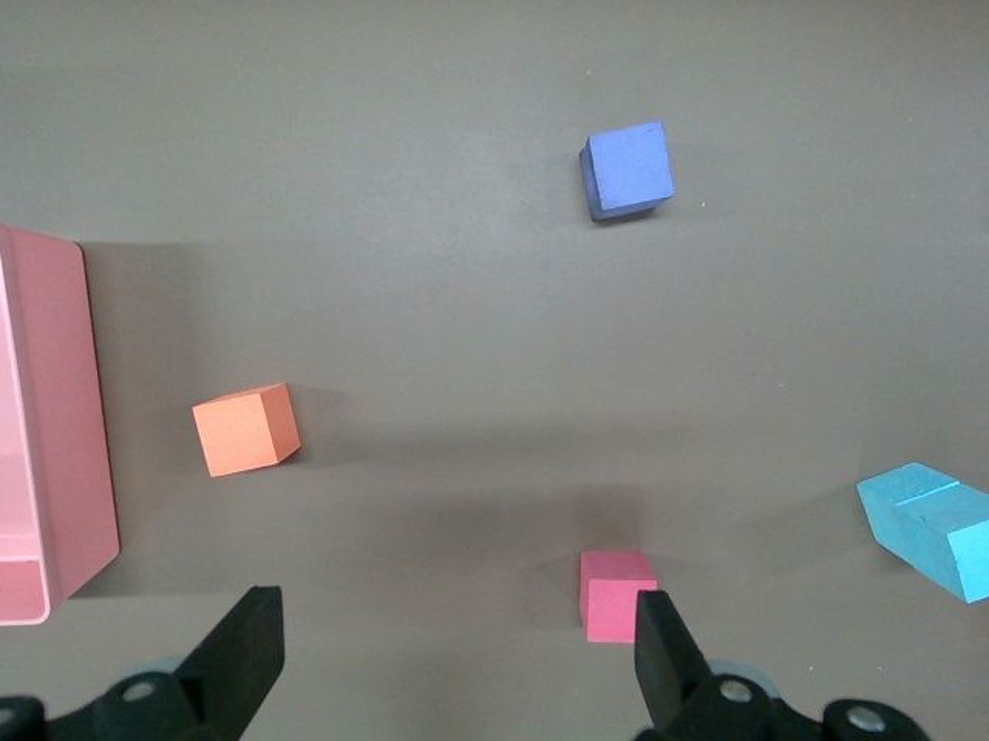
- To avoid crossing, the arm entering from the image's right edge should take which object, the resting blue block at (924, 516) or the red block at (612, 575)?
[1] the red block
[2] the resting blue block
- 2
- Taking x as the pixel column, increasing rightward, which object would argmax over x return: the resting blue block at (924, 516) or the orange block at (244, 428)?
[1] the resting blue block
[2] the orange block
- 1
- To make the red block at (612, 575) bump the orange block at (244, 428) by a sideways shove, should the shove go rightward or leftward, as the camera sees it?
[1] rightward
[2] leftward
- 2
